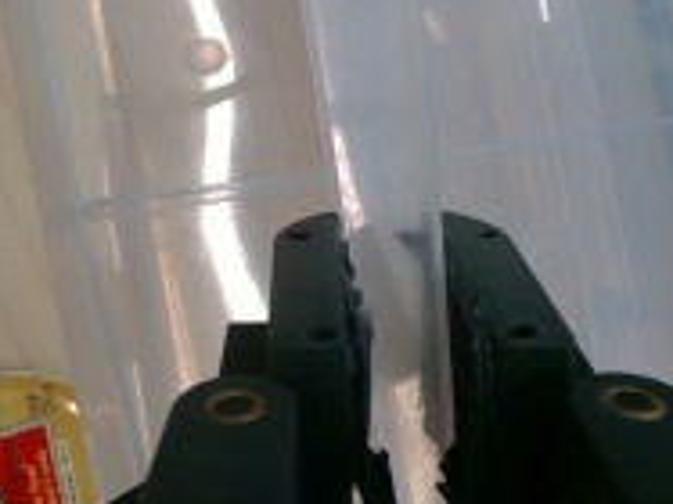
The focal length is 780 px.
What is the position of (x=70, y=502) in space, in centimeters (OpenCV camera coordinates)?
(-7.6, 7.2, 22.4)

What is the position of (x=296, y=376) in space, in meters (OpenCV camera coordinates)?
(-0.004, 0.012, 0.078)

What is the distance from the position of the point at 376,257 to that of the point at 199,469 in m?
0.05

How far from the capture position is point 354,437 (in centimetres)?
8.1

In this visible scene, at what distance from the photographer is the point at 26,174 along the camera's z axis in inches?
9.96

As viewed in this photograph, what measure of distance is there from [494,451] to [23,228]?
21.0 centimetres

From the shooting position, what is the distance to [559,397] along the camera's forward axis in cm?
7.6

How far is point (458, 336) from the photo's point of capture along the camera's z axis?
0.290ft

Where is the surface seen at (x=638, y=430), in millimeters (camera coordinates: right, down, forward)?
(26, 15, 67)

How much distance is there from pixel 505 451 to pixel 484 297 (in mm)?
16

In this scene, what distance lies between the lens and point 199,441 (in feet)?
0.22

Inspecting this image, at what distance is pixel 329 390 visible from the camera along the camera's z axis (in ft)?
0.26

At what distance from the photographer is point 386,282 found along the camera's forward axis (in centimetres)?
10.8

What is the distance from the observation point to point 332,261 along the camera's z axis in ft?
0.31

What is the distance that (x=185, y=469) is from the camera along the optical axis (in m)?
0.06
